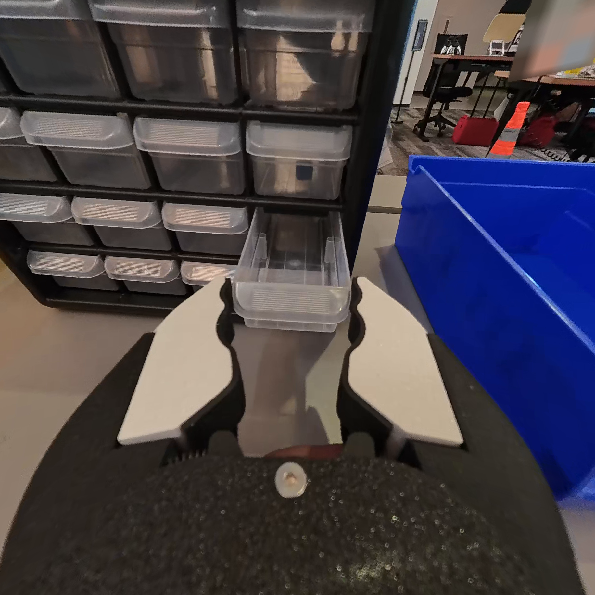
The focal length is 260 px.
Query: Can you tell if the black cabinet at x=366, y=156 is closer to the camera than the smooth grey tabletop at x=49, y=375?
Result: yes
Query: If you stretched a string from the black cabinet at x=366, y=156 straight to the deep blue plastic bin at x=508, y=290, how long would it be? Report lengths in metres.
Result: That's roughly 0.107m.
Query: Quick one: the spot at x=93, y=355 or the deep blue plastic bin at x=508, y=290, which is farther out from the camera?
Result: The spot at x=93, y=355 is further.
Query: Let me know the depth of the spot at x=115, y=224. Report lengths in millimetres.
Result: I'd estimate 168mm.
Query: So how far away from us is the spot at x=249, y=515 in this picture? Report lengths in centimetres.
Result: That's 4.4cm.
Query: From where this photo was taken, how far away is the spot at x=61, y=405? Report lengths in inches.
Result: I'd estimate 6.9in.
